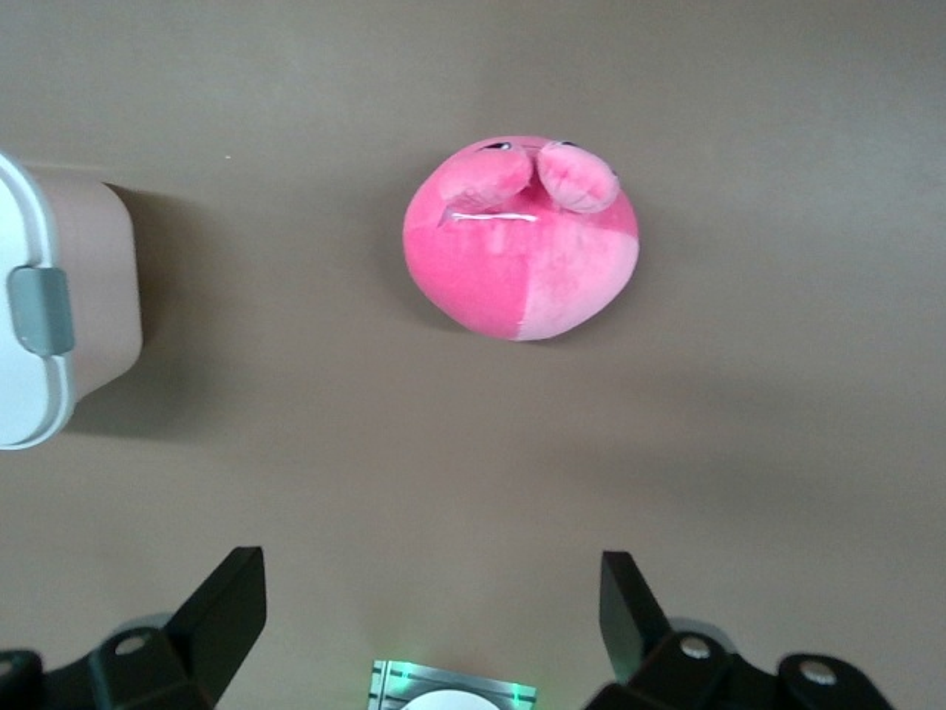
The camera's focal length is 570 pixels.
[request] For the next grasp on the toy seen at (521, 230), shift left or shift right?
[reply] Right
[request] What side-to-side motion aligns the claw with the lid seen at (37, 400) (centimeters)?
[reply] Left: 32.1 centimeters
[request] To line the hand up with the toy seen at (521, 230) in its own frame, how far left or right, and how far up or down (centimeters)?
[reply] Right: 4.4 centimeters, up: 12.0 centimeters
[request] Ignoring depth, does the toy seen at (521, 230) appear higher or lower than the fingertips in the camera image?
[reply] Higher
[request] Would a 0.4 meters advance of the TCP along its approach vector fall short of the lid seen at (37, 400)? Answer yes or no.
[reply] No
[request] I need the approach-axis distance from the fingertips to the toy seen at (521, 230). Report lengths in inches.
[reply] 9.8 inches
